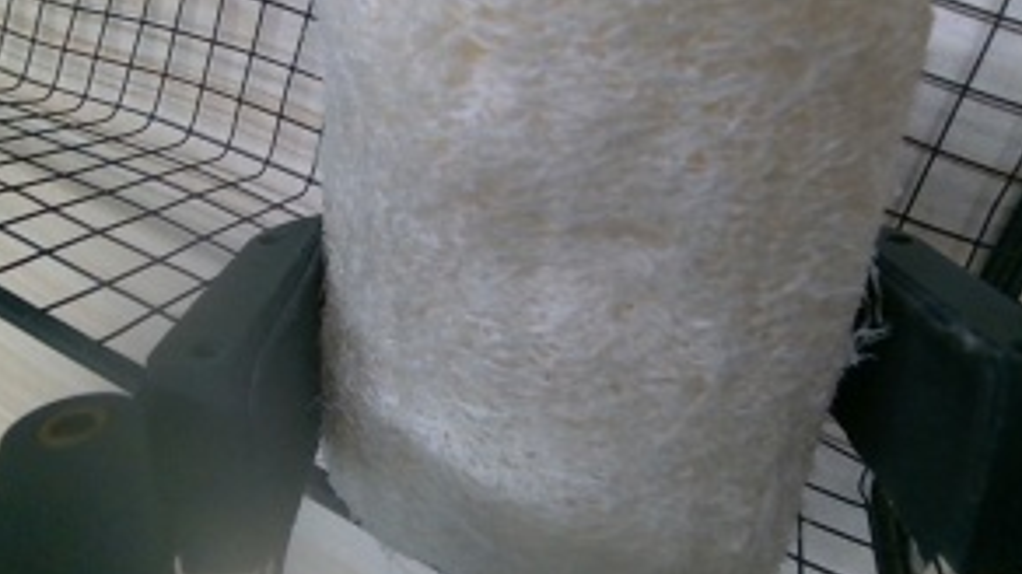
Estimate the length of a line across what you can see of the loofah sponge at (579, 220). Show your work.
True span ~ 5.2 cm
Opposite edges: (323, 220), (880, 220)
Span in the image = 880 - 323 = 557 px
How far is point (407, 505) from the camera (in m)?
0.079
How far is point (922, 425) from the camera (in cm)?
7.8
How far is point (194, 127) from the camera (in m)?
0.209
